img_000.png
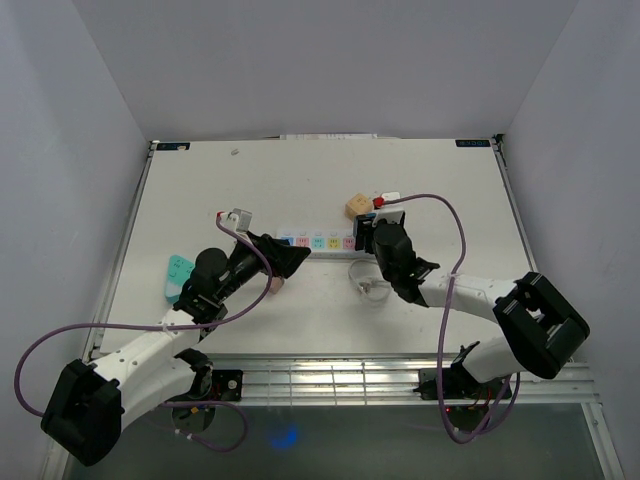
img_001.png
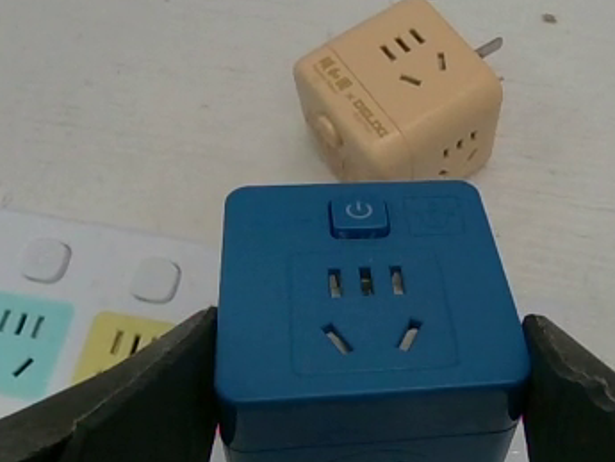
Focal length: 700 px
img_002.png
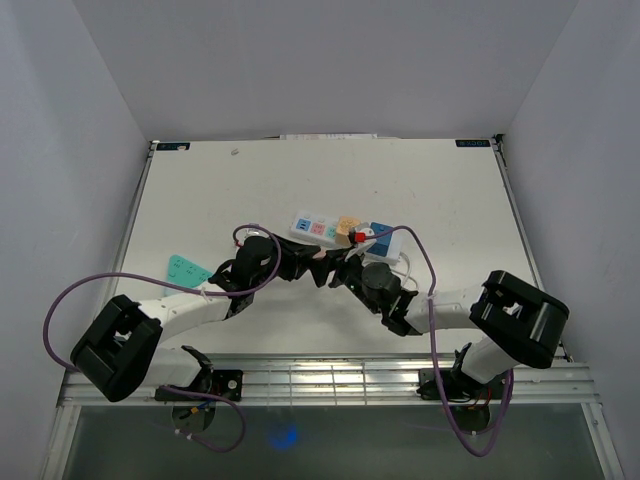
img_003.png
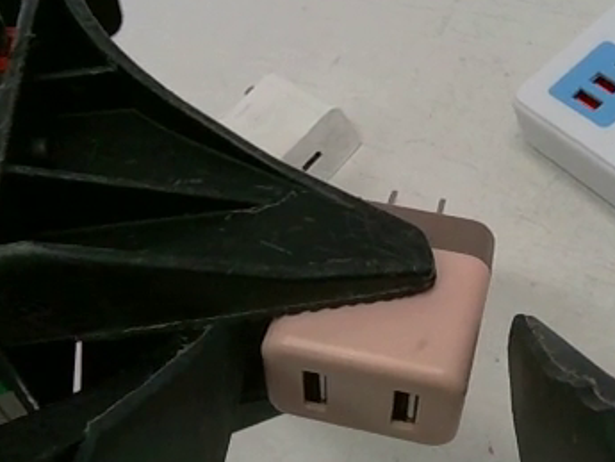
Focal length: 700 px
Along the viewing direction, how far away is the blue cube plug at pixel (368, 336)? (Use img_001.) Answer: 5.1 inches
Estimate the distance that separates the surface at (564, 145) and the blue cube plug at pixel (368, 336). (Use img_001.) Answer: 7.7 inches
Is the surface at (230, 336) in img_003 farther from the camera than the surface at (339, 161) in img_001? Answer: no
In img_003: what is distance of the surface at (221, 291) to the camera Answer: 5.1 inches
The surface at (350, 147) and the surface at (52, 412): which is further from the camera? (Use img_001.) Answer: the surface at (350, 147)
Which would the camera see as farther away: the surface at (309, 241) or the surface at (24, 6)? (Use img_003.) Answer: the surface at (24, 6)
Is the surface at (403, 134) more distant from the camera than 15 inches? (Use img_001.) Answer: no
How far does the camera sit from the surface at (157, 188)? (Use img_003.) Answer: 5.5 inches
